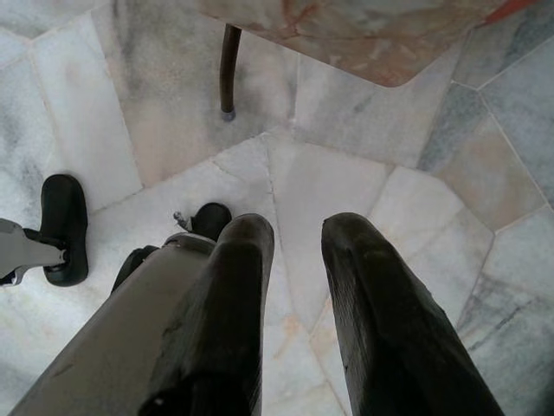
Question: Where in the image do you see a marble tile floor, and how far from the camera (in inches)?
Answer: 364,156, 26.0 inches

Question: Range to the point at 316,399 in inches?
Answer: 27.6 inches

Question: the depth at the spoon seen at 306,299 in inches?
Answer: not in the image

